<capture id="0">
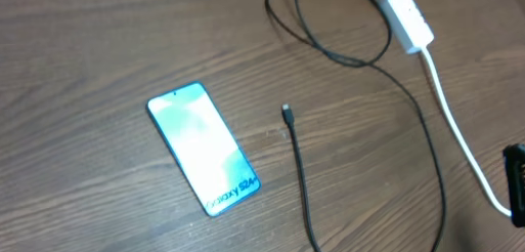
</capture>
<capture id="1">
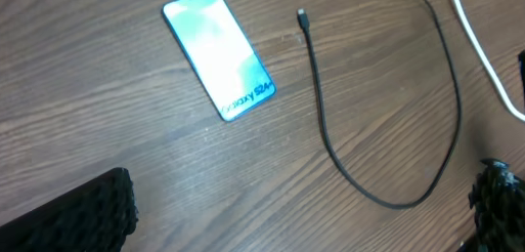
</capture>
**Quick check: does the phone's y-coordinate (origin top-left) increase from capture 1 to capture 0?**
yes

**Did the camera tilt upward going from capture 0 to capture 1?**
no

